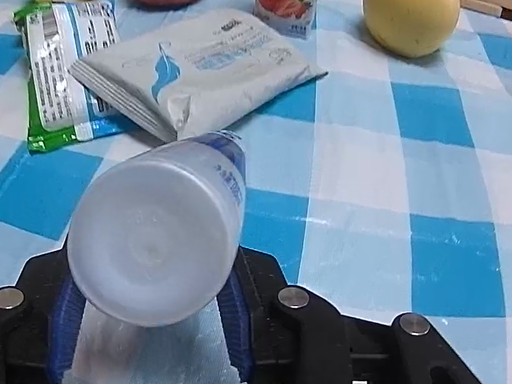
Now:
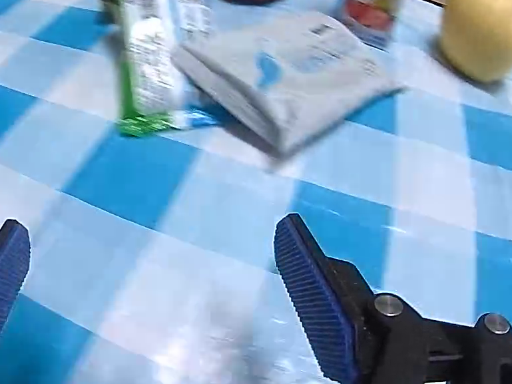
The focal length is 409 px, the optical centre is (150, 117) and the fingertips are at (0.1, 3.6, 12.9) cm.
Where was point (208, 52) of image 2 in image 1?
[105, 61]
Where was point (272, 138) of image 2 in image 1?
[169, 139]
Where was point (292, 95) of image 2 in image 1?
[189, 93]
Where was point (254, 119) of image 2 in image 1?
[151, 122]
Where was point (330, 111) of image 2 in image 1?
[234, 105]
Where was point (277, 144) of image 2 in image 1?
[175, 144]
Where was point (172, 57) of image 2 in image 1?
[71, 71]
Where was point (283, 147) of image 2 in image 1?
[179, 147]
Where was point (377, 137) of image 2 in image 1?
[291, 126]
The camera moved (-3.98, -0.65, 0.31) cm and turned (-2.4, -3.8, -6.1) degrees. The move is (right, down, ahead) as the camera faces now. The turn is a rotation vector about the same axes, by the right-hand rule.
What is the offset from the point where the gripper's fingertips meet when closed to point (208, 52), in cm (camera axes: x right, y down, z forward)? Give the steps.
Match in image 1: (105, 61)
Lens distortion: small
With the camera's turn undone = (105, 61) rotated by (2.4, 3.8, 6.1) degrees = (139, 41)
Parallax in x = 139 - 208 = -69 px
Pixels from centre = 139 - 150 = -11 px
Depth = (focal length * move right - pixels from centre * move ahead) / parallax = (409 * (-3.98) - (-11) * 0.31) / (-69) = (-1627.82 - (-3.41)) / (-69) = -1624.41 / (-69) = 23.5 cm
Right of the camera = (x - centre x) * depth / focal length = (208 - 150) * 23.5 / 409 = 3.3 cm
Down from the camera = (y - centre y) * depth / focal length = (52 - 117) * 23.5 / 409 = -3.7 cm
Offset = (right, down, depth) - fingertips = (3.3, -3.7, 23.5) - (0.1, 3.6, 12.9) = (3.2, -7.3, 10.6) cm
Between the fingers? no
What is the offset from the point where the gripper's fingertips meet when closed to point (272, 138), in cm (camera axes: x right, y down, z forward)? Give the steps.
Match in image 1: (169, 139)
Lens distortion: small
With the camera's turn undone = (169, 139) rotated by (2.4, 3.8, 6.1) degrees = (195, 125)
Parallax in x = 195 - 272 = -77 px
Pixels from centre = 195 - 150 = 45 px
Depth = (focal length * move right - pixels from centre * move ahead) / parallax = (409 * (-3.98) - 45 * 0.31) / (-77) = (-1627.82 - 13.95) / (-77) = -1641.77 / (-77) = 21.3 cm
Right of the camera = (x - centre x) * depth / focal length = (272 - 150) * 21.3 / 409 = 6.4 cm
Down from the camera = (y - centre y) * depth / focal length = (138 - 117) * 21.3 / 409 = 1.1 cm
Offset = (right, down, depth) - fingertips = (6.4, 1.1, 21.3) - (0.1, 3.6, 12.9) = (6.3, -2.5, 8.4) cm
Between the fingers? no
